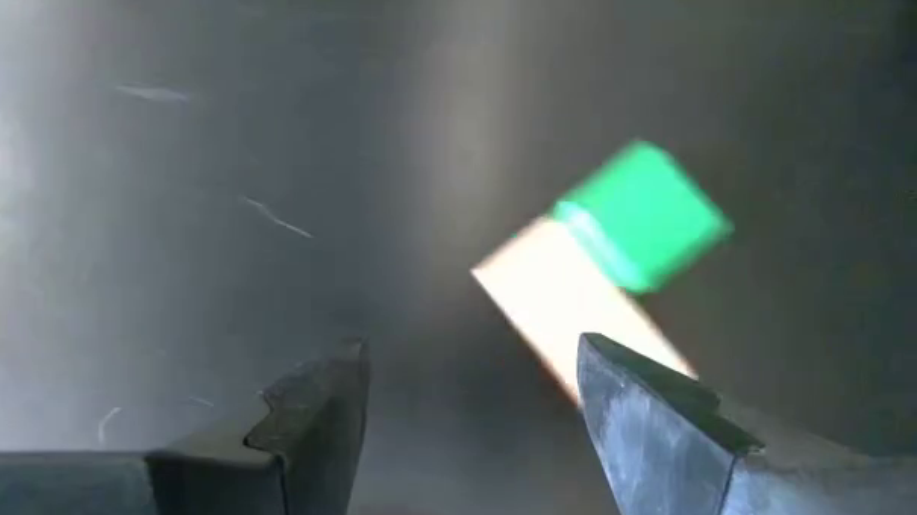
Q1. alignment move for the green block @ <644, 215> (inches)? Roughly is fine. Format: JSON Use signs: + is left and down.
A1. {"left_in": -2, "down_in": -1}

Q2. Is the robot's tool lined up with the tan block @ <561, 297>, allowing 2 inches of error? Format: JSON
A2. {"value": true}

